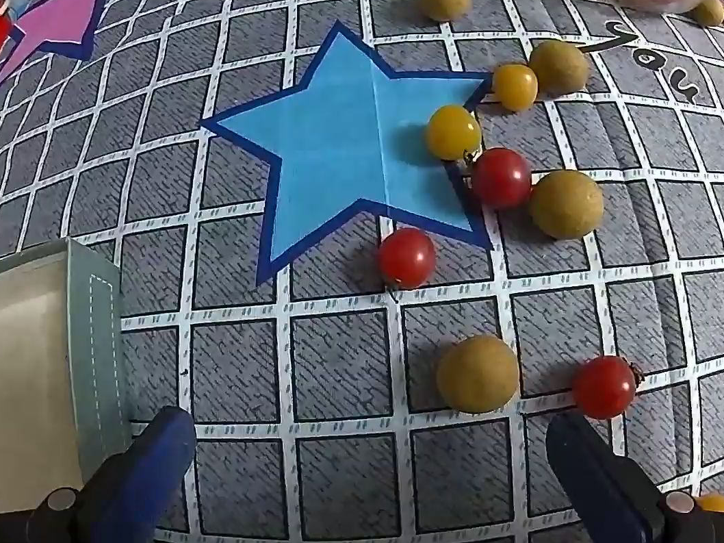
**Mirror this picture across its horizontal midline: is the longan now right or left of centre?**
right

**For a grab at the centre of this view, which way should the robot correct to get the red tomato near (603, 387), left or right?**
right

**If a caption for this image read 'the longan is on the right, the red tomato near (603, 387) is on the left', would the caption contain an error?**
yes

